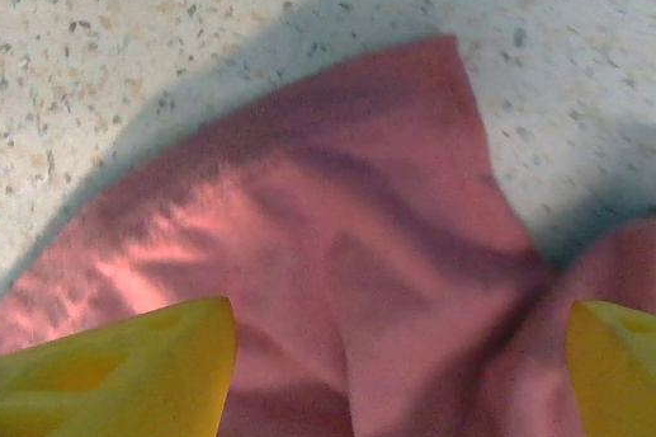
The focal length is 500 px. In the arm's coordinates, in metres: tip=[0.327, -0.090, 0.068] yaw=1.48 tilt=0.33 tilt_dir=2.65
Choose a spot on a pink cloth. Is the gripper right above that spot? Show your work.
Pink cloth: pixel (401, 310)
Going straight down, the gripper lands at: (377, 237)
Error right in the image ≈ 0.006 m
Error up in the image ≈ -0.023 m
Image right, in the arm's axes = (cos(yaw), sin(yaw)) = (cos(1.48), sin(1.48)) = (0.091, 0.996)
Image up, in the arm's axes = (-sin(yaw), cos(yaw)) = (-0.996, 0.091)
Move = error right × image right + error up × image up = 0.006 × (0.091, 0.996) + (-0.023) × (-0.996, 0.091) = (0.023, 0.004) m
New position = tip + move = (0.327, -0.090) + (0.023, 0.004) = (0.350, -0.086) m
Length of the move = √(0.023² + 0.004²) = 0.023 m
Lined up (within 0.02 m)? 0.023 ≥ 0.02, so no
